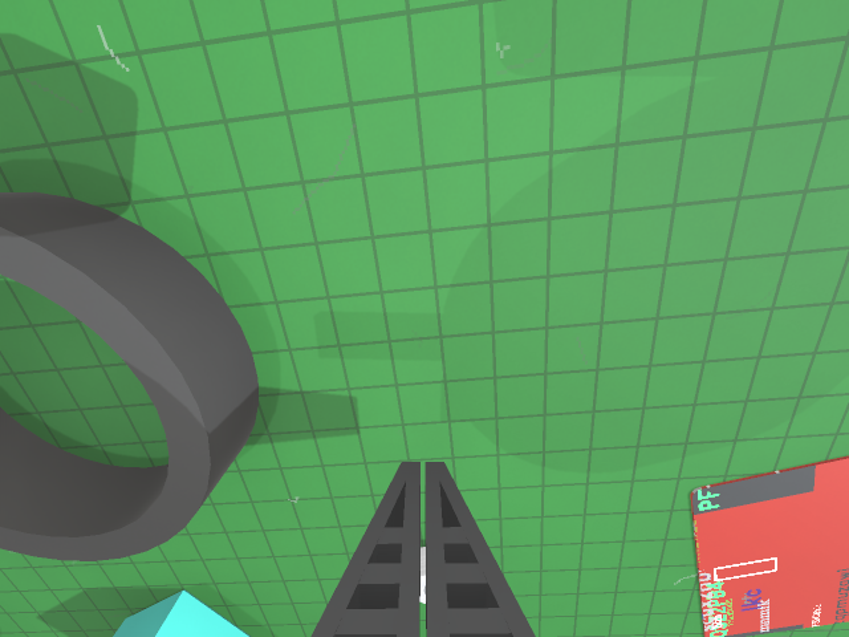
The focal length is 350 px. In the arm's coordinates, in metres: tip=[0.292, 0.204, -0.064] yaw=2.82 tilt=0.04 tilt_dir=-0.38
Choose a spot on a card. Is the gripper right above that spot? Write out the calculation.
Card: at (774, 550)
Spot straight below the gripper: (425, 416)
Error right in the image ≈ 0.119 m
Error up in the image ≈ -0.053 m
Image right, in the arm's axes = (cos(yaw), sin(yaw)) = (cos(2.82), sin(2.82)) = (-0.949, 0.316)
Image up, in the arm's axes = (-sin(yaw), cos(yaw)) = (-0.316, -0.949)
Move = error right × image right + error up × image up = 0.119 × (-0.949, 0.316) + (-0.053) × (-0.316, -0.949) = (-0.096, 0.088) m
Target = tip + move = (0.292, 0.204) + (-0.096, 0.088) = (0.196, 0.292) m
Length of the move = √((-0.096)² + 0.088²) = 0.130 m
Lined up (within 0.02 m)? 0.130 ≥ 0.02, so no
